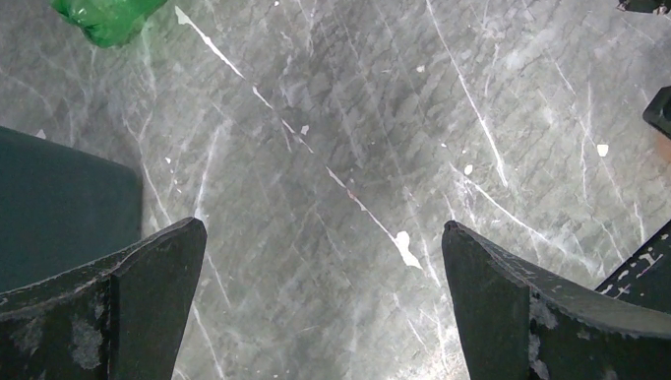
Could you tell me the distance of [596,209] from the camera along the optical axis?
1.091 feet

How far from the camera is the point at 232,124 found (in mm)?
379

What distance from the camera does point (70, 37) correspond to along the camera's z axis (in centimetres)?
41.0

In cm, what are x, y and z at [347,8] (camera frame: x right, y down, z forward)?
(1.1, -16.2, 37.4)

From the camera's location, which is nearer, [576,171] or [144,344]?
[144,344]

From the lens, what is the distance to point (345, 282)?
355mm

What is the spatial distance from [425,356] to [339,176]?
0.529ft

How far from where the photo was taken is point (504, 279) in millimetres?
94

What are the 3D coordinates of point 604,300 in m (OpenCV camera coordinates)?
(0.051, 0.021, 0.080)

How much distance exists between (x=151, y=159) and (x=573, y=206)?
1.194 feet

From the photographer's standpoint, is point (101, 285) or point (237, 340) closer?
point (101, 285)

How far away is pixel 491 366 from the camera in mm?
102

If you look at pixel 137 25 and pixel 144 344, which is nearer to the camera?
pixel 144 344

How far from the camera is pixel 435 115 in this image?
1.166ft

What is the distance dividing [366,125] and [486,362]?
0.276 metres

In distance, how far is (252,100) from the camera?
37.9 cm

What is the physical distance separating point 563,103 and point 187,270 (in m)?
0.326

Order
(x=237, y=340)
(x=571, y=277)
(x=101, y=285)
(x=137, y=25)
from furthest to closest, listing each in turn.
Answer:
(x=137, y=25)
(x=237, y=340)
(x=571, y=277)
(x=101, y=285)

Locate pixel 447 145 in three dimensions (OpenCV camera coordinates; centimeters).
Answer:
(9.3, -3.7, 35.2)

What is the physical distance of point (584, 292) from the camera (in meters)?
0.085

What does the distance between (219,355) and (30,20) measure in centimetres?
37.6

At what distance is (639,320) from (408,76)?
31.8 cm

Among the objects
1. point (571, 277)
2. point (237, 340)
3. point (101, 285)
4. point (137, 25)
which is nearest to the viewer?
point (101, 285)
